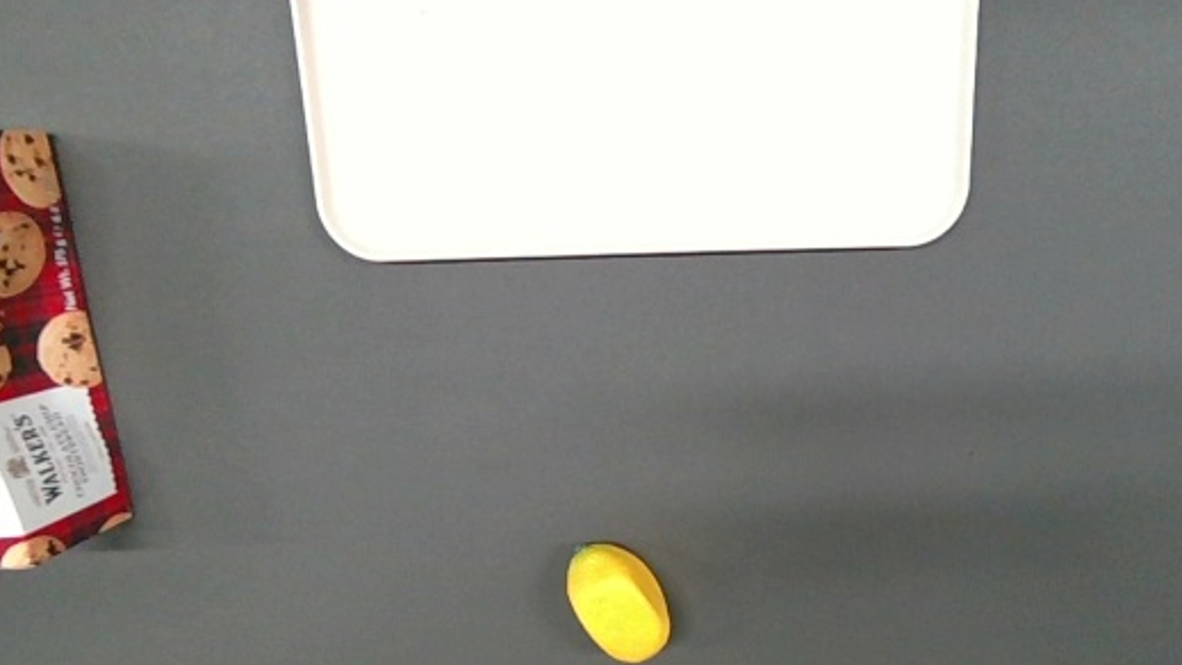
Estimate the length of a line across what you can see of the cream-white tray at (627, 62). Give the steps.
True size ≈ 37.8 cm
Edges: (299, 63), (975, 63)
Apparent size = 975 − 299 = 676 px
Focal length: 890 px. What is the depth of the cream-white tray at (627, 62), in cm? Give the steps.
Depth = focal length × true size ÷ apparent size = 890 × 37.8 ÷ 676 = 49.8 cm
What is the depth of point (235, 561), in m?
0.568
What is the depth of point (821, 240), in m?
0.522
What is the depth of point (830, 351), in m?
0.541
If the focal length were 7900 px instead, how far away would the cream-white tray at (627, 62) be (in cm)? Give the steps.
Depth = focal length × true size ÷ apparent size = 7900 × 37.8 ÷ 676 = 441.7 cm
